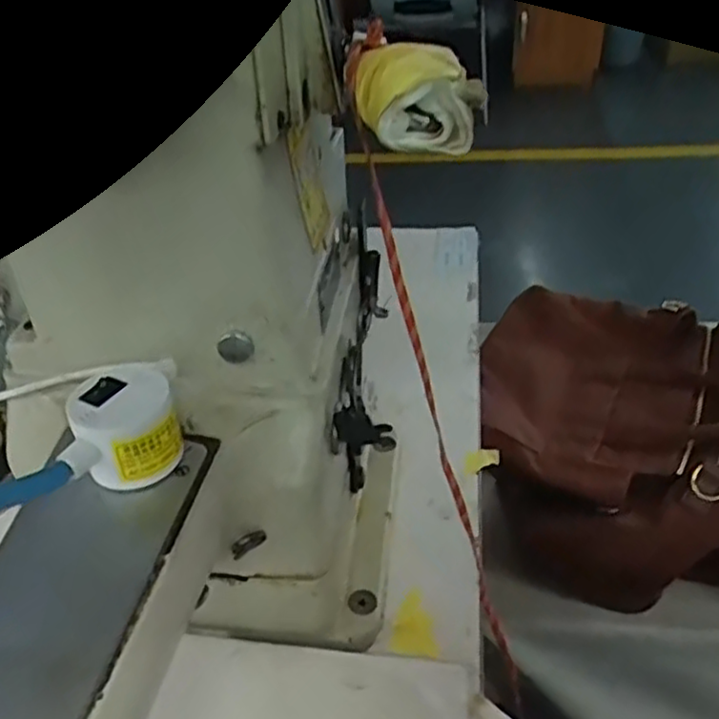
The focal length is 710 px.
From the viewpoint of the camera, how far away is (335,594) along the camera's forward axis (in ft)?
1.20

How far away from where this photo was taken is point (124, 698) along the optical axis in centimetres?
20.9

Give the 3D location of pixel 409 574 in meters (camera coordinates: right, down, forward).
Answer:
(0.029, 0.124, 0.408)

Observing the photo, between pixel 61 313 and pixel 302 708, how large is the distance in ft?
0.67

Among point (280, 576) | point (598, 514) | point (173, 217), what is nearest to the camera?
point (173, 217)

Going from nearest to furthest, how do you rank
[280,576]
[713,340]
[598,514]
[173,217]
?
[173,217], [280,576], [598,514], [713,340]

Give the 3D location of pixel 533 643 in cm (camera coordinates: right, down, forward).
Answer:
(15.6, 25.4, 63.3)

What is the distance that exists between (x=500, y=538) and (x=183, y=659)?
368 millimetres

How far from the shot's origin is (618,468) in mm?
601

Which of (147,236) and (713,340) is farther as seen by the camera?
(713,340)

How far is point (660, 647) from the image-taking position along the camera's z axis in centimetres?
60.5

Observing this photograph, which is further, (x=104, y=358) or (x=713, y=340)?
(x=713, y=340)

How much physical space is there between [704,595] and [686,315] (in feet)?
0.94

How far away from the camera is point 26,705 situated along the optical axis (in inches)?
7.69

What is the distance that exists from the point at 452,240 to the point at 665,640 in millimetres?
406

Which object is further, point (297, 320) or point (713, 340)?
point (713, 340)

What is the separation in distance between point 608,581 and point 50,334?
1.653ft

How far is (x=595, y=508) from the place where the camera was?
0.59 metres

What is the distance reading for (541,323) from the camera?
76.7 centimetres

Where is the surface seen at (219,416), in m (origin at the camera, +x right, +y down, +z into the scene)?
(-0.058, 0.024, 0.293)

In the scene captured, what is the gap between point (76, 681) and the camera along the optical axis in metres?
0.20

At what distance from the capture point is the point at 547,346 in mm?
760

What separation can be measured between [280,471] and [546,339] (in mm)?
524
